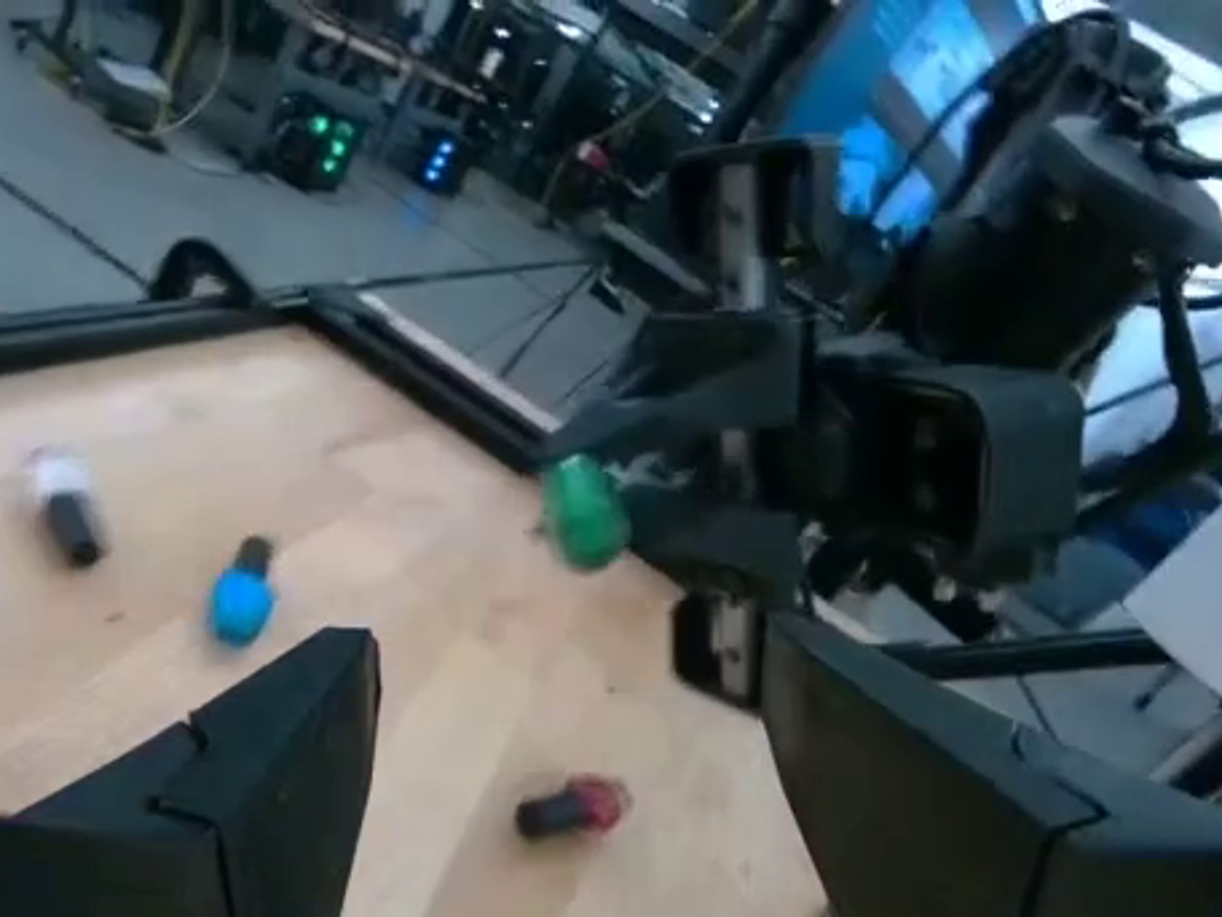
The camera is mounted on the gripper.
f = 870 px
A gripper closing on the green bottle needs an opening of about 1.9 centimeters.
